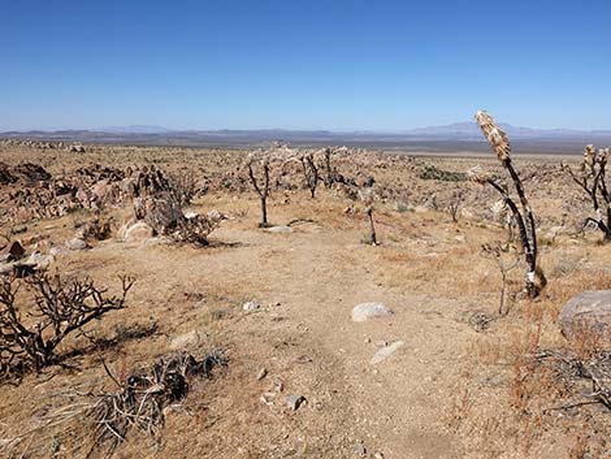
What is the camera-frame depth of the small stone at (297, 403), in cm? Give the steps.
Edge pixels: (284, 402), (306, 402)
Real size across the line of sight: about 29.5 cm
Apparent size = 306 - 284 = 22 px
Focal length: about 460 px
Distance from the camera = focal length * real size / apparent size = 460 * 29.5 / 22 = 616.8 cm
